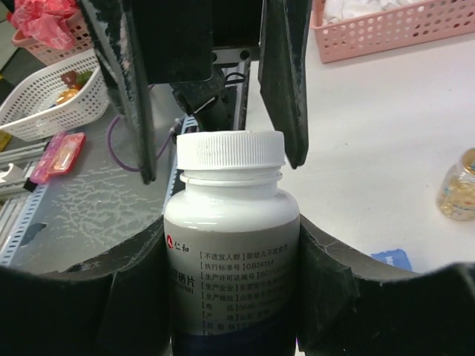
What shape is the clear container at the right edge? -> Roughly cylindrical
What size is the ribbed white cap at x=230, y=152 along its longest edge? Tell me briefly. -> Probably 0.036 metres.
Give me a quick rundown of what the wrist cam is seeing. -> A white bottle with a ribbed cap and Chinese text sits upright at the gripper, with a second dark gripper reaching in from above. Behind it is a pale tabletop with pink and white baskets, a clear container of yellowish pieces at the right and a small blue item. Some packets and other bits lie off to the left.
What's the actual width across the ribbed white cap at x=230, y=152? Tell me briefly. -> About 0.011 metres, judging by the image.
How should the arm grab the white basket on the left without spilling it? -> Grip the rim and keep it level
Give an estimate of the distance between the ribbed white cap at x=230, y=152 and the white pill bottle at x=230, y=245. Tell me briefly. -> Around 0.028 metres, point to point.
